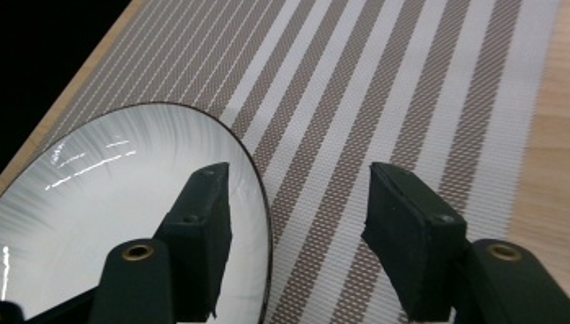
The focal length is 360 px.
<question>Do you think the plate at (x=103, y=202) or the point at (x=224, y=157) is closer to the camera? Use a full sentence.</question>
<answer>Of the plate at (x=103, y=202) and the point at (x=224, y=157), the shallower in depth is the point at (x=224, y=157).</answer>
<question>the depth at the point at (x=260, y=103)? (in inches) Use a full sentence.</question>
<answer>The z-distance from the camera to the point at (x=260, y=103) is 8.0 in.</answer>
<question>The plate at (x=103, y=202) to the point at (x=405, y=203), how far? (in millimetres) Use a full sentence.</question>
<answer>distance from the plate at (x=103, y=202) to the point at (x=405, y=203) is roughly 179 mm</answer>
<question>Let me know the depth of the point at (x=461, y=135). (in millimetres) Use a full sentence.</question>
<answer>Seen from the camera, the point at (x=461, y=135) lies at a depth of 155 mm.</answer>
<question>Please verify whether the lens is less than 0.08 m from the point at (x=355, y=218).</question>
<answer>No</answer>
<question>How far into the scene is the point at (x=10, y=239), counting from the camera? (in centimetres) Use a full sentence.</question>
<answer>Measured from the camera, the point at (x=10, y=239) is 18.9 cm away.</answer>
